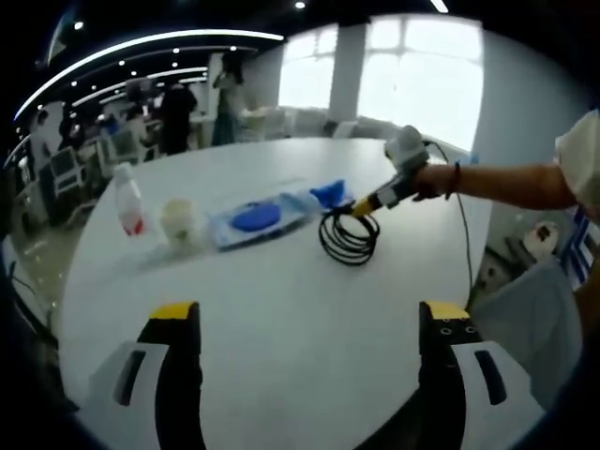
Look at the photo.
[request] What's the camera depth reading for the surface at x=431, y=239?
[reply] 0.419 metres
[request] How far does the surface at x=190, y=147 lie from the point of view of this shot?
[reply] 2.558 metres
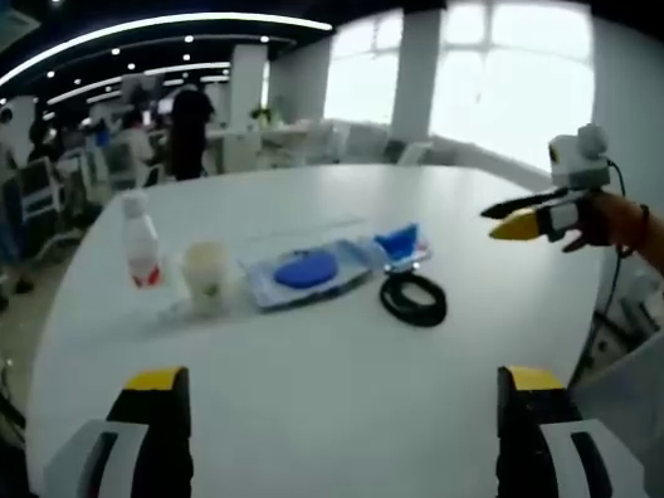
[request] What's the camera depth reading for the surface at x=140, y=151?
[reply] 1.798 metres
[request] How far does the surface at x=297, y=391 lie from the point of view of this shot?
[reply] 0.250 metres
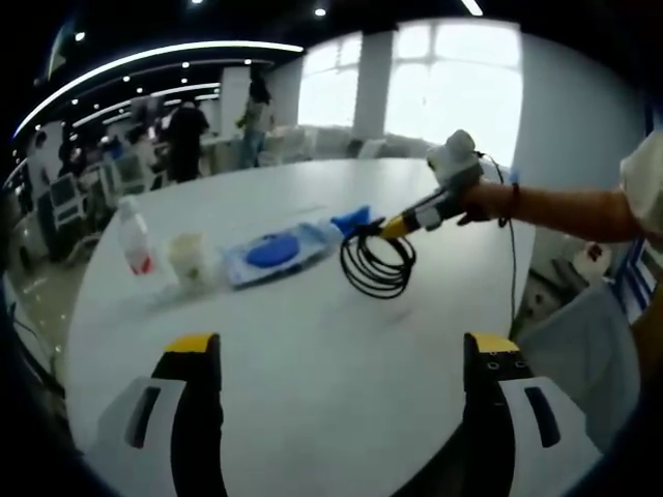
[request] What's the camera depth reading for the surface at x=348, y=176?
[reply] 0.970 metres
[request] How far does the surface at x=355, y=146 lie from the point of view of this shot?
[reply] 2.558 metres
